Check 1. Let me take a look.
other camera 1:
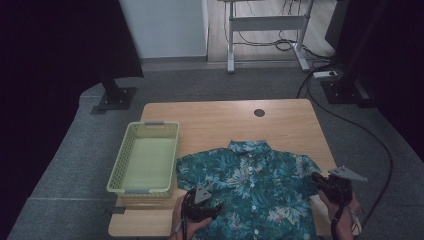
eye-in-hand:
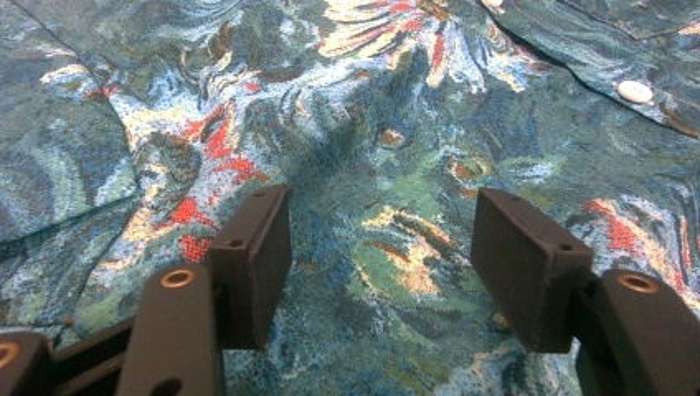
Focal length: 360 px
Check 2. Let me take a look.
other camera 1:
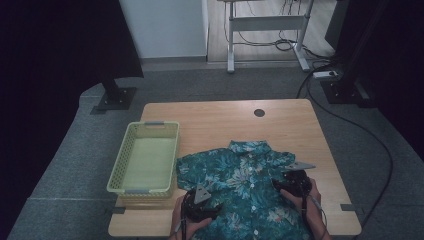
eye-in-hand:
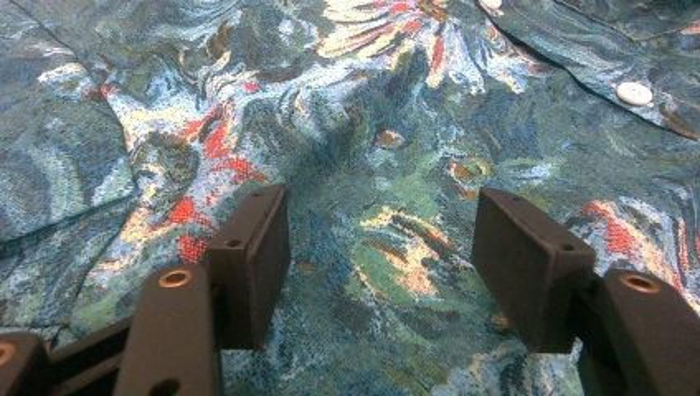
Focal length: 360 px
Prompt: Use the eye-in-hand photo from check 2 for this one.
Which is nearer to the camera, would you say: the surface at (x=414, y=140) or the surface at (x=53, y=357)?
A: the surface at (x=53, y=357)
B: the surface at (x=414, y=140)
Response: A: the surface at (x=53, y=357)

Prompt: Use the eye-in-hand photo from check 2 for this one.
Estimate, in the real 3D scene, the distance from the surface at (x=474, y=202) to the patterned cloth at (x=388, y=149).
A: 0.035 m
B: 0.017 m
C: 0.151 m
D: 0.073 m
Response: A: 0.035 m

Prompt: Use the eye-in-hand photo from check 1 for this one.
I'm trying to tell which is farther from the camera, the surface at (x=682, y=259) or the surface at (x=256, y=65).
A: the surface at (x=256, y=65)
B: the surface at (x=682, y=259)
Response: A: the surface at (x=256, y=65)

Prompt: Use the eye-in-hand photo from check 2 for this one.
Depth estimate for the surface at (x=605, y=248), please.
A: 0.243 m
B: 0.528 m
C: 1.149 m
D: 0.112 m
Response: D: 0.112 m

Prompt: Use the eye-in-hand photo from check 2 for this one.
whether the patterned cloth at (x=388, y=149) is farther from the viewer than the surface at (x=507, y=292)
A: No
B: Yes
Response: B: Yes

